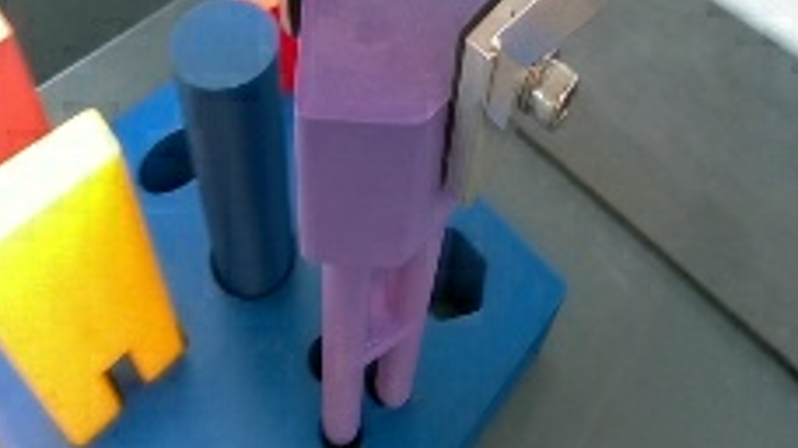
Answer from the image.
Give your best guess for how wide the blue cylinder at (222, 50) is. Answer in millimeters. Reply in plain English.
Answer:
The estimated width of the blue cylinder at (222, 50) is 35 millimeters.
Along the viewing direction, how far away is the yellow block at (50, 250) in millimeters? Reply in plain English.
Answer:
In camera coordinates, the yellow block at (50, 250) has a depth of 170 millimeters.
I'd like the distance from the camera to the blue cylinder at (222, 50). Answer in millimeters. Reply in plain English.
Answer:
The z-distance from the camera to the blue cylinder at (222, 50) is 198 millimeters.
